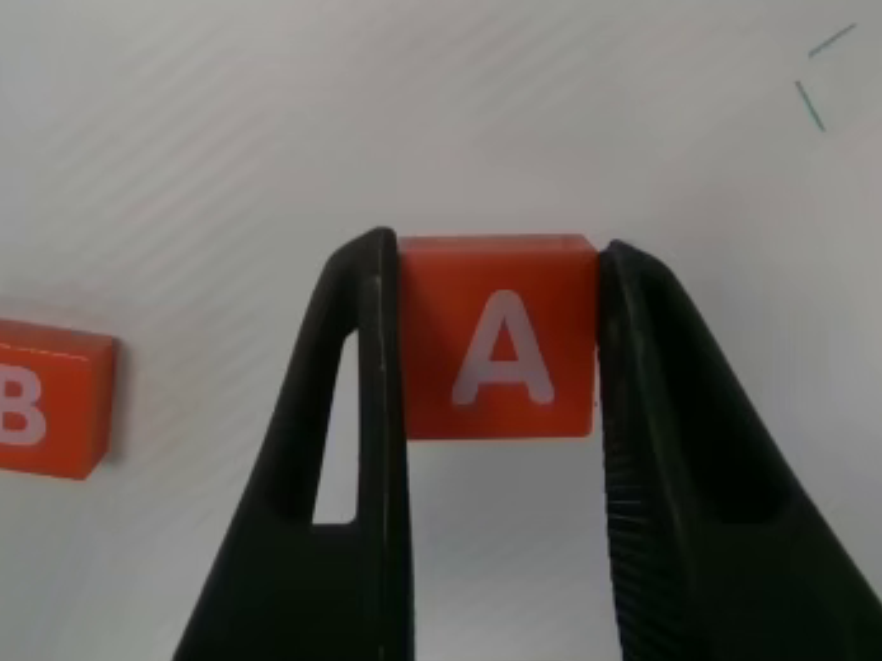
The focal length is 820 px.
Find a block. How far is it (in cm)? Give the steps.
Pixel: (34, 372)
Opposite edges: (19, 469), (39, 325)
Size in the image = √((39 - 19)² + (469 - 325)²) = 145 px
Physical size ≈ 3.1 cm
Depth = focal length × physical size / size in the image = 820 × 3.1 / 145 = 17.5 cm
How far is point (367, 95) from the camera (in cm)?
17.6
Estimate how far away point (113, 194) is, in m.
0.179
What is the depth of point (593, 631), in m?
0.205
